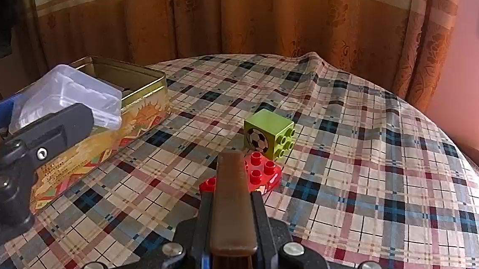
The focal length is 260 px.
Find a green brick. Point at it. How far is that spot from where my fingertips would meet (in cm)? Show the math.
Where the fingertips would meet: pixel (231, 203), depth ~ 12.9 cm
Green brick: pixel (276, 129), depth ~ 23.6 cm
Forward = object depth - fingertip depth = 23.6 - 12.9 = 10.7 cm
Right of the fingertips ~ 4.2 cm
Down from the fingertips ~ -4.0 cm
Distance = sqrt(forward**2 + right**2 + down**2) = sqrt(10.7**2 + 4.2**2 + (-4.0)**2) = 12.2 cm
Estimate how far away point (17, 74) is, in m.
1.290
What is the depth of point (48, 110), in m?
0.107
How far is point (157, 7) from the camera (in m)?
0.712
